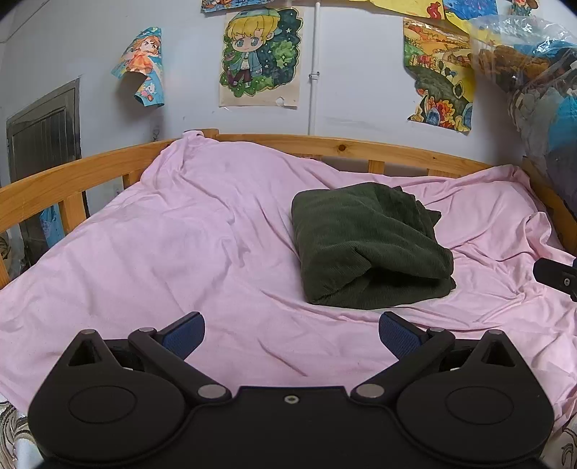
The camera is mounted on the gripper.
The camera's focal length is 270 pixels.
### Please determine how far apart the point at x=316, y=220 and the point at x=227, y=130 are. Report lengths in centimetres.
Close to 60.8 centimetres.

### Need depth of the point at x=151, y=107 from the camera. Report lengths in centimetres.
83.6 centimetres from the camera.

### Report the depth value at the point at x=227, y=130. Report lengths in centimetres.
86.1 centimetres or so.

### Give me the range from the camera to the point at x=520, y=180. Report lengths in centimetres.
The depth is 63.1 centimetres.

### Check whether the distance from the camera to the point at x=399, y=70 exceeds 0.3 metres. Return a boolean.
true

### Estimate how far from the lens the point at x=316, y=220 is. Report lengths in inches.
Roughly 18.2 inches.

